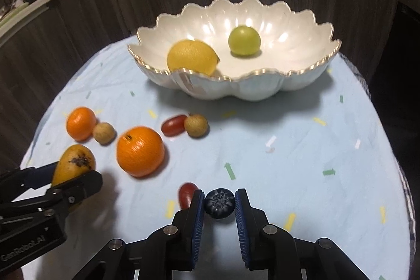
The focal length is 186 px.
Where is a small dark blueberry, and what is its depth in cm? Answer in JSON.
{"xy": [220, 202], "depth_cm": 11.5}
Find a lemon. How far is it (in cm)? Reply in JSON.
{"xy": [192, 55], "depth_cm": 18.5}
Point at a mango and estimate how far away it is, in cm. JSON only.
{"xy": [77, 158], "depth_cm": 11.5}
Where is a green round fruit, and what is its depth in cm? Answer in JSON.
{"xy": [244, 40], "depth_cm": 22.5}
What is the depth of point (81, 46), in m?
0.629
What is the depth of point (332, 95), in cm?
19.4
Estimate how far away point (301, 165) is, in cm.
15.2
